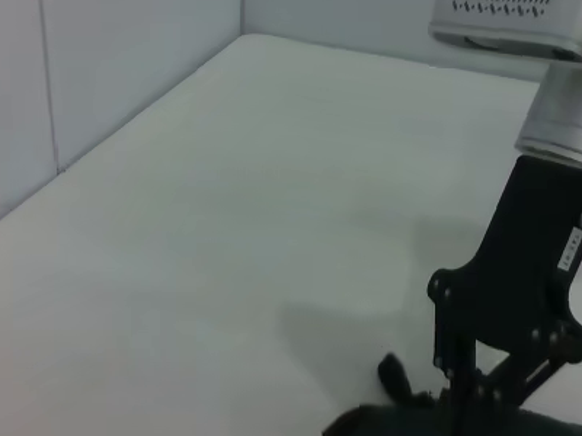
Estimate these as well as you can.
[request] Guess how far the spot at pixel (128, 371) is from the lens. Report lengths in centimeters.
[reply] 52.9
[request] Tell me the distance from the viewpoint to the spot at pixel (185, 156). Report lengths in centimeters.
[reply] 77.1
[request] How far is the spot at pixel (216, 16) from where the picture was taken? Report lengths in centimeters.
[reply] 96.7
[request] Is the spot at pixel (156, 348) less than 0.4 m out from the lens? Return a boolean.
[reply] False
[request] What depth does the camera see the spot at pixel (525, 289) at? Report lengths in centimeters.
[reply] 43.0
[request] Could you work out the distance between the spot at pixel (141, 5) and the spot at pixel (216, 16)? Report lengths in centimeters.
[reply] 18.0
